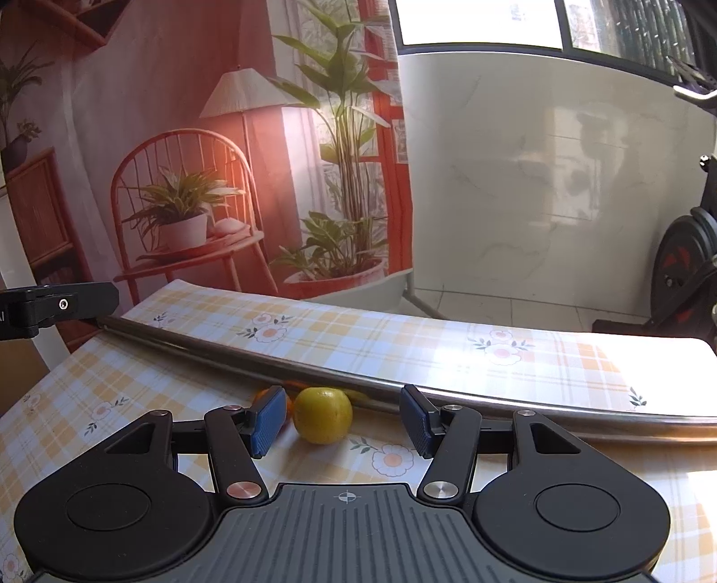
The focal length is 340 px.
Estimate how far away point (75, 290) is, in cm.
13.3
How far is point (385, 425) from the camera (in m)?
0.262
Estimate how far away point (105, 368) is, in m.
0.369
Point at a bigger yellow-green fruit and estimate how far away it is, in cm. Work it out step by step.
Position in the image: (322, 410)
Edges: (293, 415), (352, 415)
Apparent span = 352 - 293 = 59 px
True span ~ 4.4 cm
Depth = focal length * true span / apparent span = 340 * 4.4 / 59 = 25.4 cm
